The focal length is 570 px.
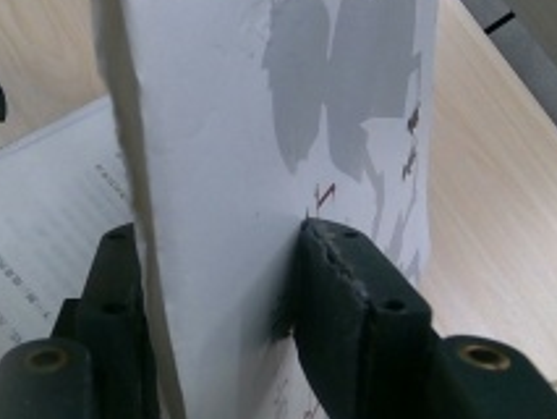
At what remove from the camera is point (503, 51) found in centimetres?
161.9

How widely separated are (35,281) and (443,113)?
30.2cm

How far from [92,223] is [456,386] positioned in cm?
15.2

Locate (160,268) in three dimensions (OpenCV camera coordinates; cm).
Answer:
(-1.4, 0.7, 6.5)

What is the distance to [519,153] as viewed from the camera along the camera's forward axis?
419 millimetres

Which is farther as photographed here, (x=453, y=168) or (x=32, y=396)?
(x=453, y=168)

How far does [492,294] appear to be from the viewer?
13.50 inches

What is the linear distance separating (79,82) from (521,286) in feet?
0.90

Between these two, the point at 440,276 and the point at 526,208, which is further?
the point at 526,208

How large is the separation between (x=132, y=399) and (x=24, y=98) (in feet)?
0.69

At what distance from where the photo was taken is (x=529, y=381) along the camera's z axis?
0.07 meters

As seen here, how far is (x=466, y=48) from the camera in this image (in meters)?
0.45

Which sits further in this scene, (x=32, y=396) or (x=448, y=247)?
(x=448, y=247)

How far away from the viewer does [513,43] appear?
161.1 cm

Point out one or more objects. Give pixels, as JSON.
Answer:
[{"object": "cover", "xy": [278, 90]}]

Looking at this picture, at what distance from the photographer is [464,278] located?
0.34m

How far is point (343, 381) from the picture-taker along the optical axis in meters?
0.08

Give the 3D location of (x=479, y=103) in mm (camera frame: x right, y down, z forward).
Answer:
(135, -72, 423)
